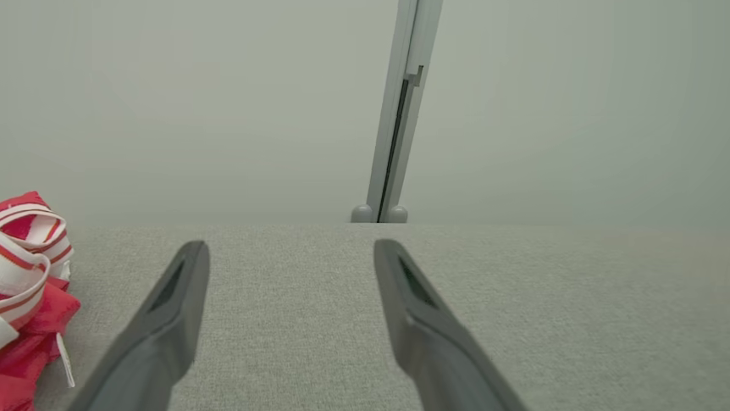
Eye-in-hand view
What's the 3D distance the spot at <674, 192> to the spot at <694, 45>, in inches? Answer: 12.4 inches
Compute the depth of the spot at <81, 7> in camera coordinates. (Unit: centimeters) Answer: 56.7 centimeters
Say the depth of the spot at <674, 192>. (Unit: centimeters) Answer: 99.3 centimeters
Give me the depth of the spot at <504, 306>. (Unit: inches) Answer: 14.1 inches
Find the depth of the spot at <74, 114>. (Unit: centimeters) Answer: 62.4 centimeters
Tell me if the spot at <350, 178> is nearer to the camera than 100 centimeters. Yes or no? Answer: Yes
